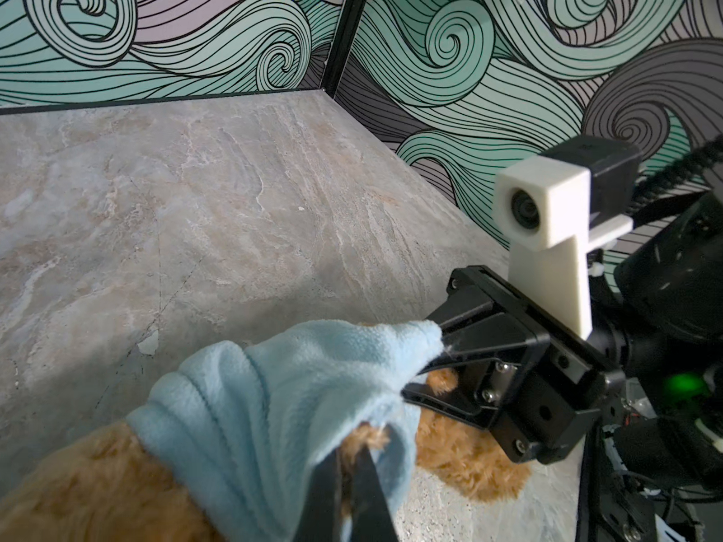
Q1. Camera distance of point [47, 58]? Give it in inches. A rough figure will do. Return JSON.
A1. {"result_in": 14}

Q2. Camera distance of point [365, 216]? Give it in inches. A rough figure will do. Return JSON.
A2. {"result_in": 19}

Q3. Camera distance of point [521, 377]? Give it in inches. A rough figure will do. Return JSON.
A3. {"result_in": 7}

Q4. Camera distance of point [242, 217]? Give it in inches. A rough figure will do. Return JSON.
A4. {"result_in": 15}

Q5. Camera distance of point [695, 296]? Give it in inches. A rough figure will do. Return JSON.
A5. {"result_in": 7}

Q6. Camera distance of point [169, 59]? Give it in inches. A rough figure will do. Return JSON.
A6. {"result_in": 18}

